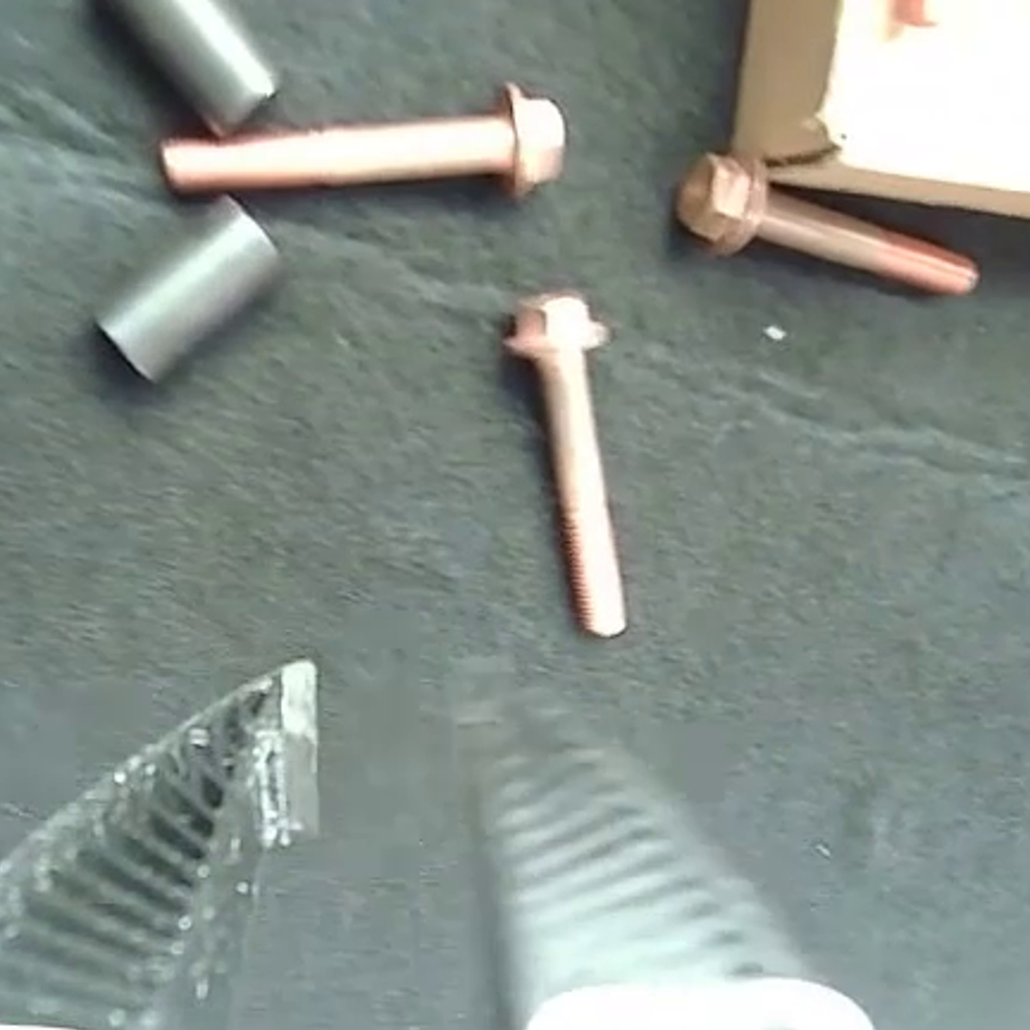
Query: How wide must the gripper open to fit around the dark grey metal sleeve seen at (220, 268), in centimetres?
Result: 1.6 cm.
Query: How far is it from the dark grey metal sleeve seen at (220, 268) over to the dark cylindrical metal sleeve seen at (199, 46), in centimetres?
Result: 3.6 cm.
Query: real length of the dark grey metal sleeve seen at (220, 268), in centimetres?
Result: 3.3 cm.
